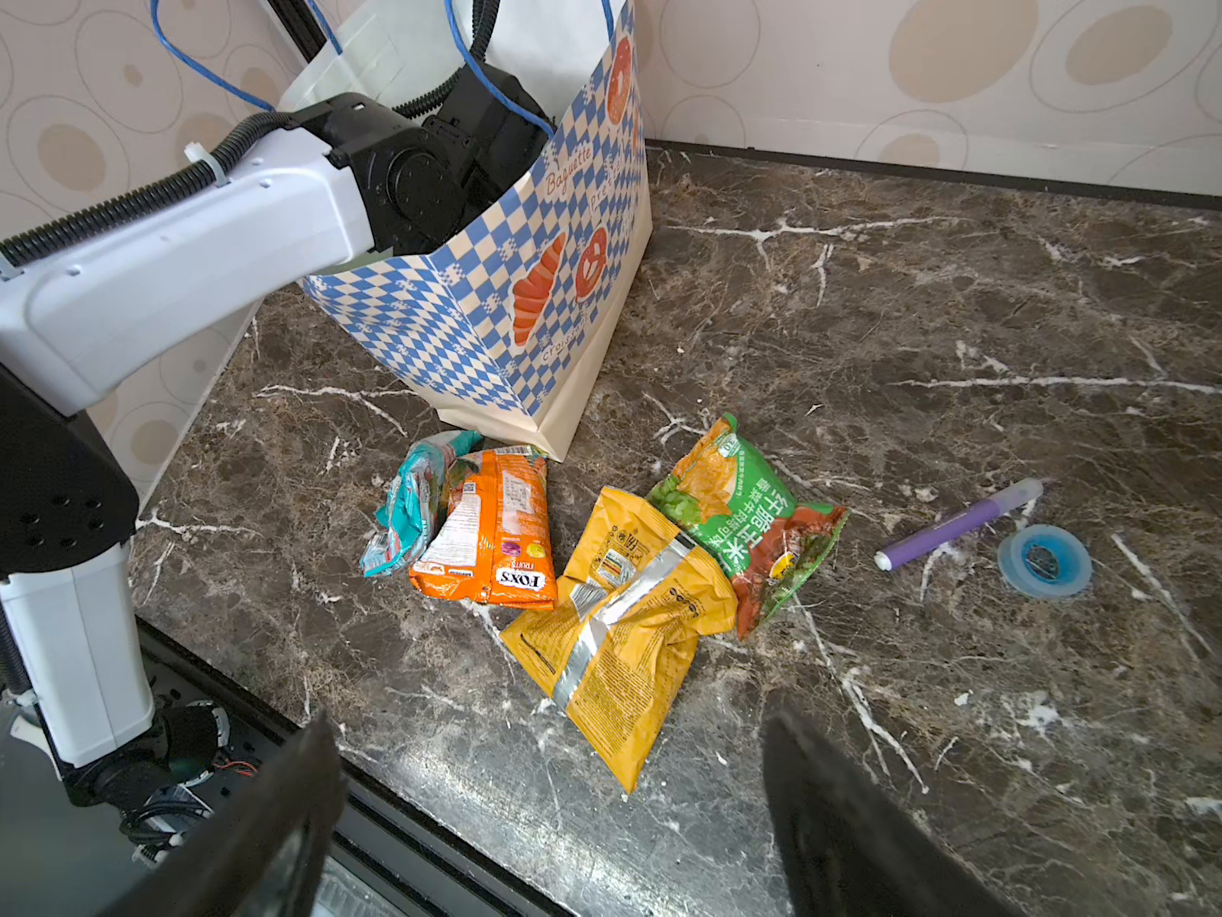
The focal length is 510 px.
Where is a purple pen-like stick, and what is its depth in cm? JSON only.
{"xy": [958, 525], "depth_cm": 40.6}
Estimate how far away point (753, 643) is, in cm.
42.5
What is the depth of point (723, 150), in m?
0.600
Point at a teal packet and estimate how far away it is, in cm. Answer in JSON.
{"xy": [413, 499], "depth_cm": 41.6}
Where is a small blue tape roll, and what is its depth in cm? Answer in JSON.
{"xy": [1045, 560], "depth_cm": 38.4}
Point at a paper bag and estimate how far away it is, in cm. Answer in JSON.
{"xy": [498, 302], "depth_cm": 34.3}
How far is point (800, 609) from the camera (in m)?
0.425
